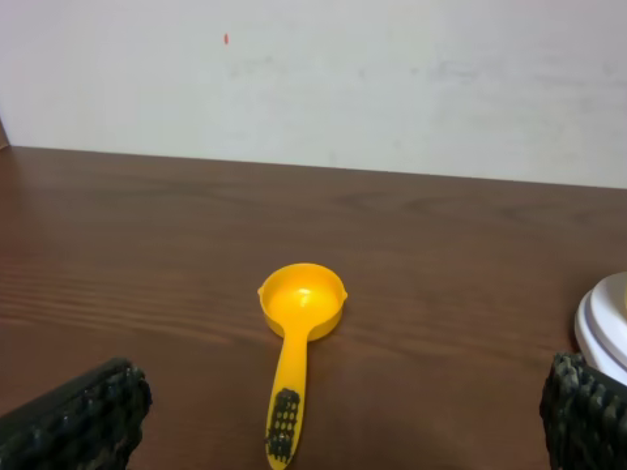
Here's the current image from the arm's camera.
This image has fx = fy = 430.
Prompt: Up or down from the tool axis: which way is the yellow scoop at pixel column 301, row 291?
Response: Down

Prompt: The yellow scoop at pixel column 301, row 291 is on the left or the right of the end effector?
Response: Left

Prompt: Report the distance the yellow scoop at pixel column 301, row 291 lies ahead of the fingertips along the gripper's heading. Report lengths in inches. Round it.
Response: 9 inches

